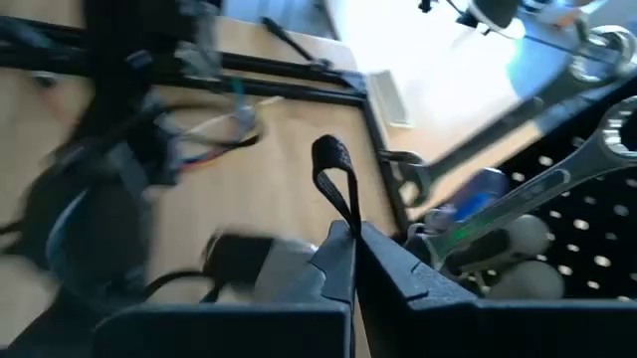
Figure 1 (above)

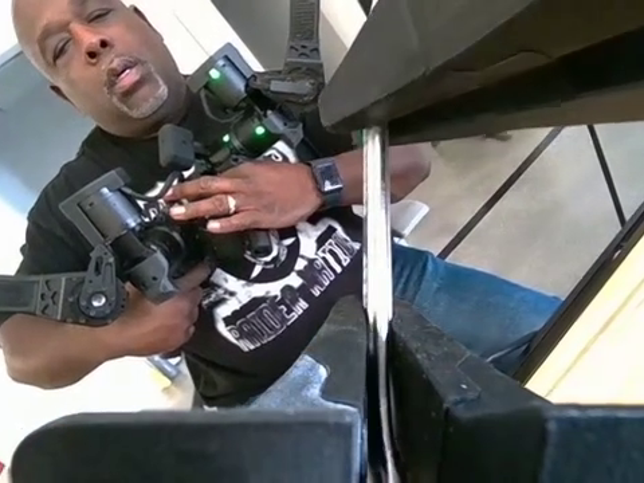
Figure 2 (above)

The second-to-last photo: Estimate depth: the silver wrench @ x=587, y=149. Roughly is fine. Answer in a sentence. The silver wrench @ x=587, y=149 sits about 12 cm away.
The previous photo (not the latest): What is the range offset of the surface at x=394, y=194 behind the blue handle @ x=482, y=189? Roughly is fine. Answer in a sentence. Depth difference is 35 cm.
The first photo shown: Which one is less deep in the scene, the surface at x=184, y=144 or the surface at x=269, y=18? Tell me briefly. the surface at x=184, y=144
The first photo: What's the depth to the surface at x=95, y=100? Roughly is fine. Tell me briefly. Somewhere near 23 cm.
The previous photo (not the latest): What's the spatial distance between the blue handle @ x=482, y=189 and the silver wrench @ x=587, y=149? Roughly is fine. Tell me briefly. Roughly 10 cm in a straight line.
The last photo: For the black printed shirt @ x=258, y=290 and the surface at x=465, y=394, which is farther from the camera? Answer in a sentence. The black printed shirt @ x=258, y=290 sits farther back.
